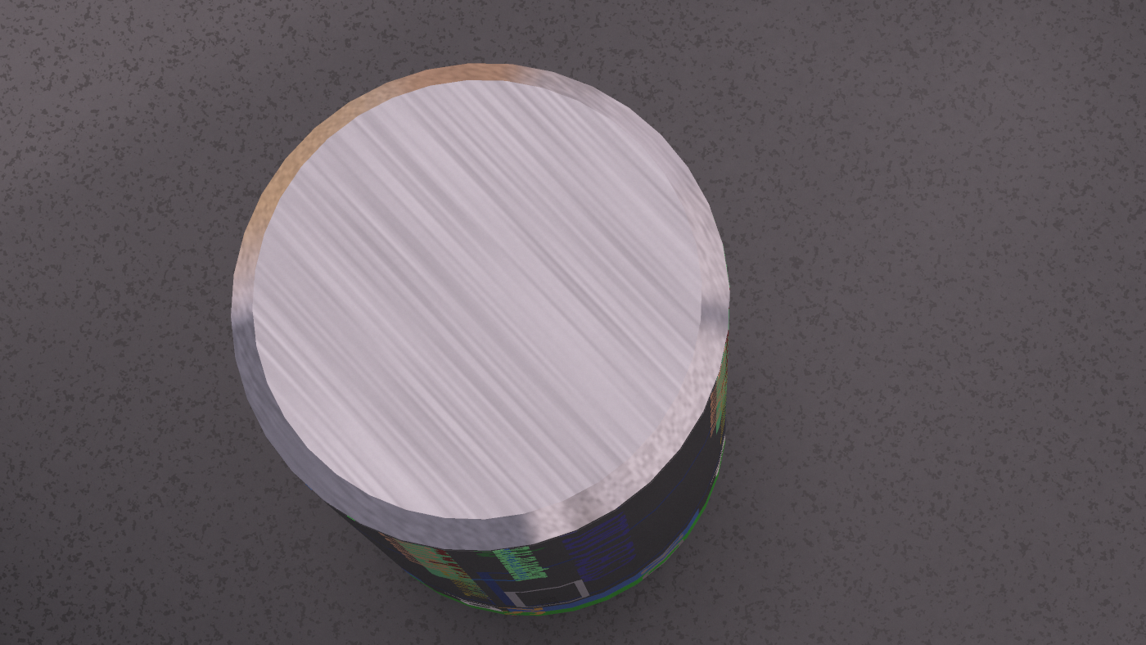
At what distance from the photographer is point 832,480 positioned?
0.438 meters

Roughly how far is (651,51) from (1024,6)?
0.244 feet

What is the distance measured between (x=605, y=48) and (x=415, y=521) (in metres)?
0.156

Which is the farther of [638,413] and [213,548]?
[213,548]

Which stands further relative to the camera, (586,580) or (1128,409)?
(1128,409)

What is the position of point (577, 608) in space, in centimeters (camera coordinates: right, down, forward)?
(0.1, 5.3, 42.8)

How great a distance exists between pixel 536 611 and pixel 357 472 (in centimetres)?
9.8

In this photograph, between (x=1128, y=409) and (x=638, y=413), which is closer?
(x=638, y=413)

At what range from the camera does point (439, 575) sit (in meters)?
0.378

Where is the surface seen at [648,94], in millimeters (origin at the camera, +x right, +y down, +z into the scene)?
(15, -45, 457)

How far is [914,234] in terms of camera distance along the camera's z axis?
1.467ft

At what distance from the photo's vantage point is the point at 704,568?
1.429 feet

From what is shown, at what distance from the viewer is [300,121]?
1.508 ft

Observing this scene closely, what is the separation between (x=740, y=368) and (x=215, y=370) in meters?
0.102

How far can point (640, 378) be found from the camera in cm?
33.2

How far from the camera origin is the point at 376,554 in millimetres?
440

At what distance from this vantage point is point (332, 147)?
0.342 meters
